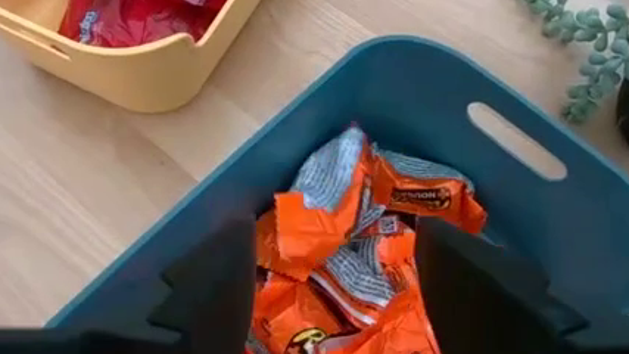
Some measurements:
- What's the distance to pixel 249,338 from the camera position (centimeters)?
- 19.0 cm
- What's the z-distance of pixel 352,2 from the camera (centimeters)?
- 30.2 cm
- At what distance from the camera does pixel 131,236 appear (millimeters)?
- 235 mm
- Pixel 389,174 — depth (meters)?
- 0.229 m
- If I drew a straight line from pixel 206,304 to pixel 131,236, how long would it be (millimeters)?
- 186 mm
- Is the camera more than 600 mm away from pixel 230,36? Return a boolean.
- false
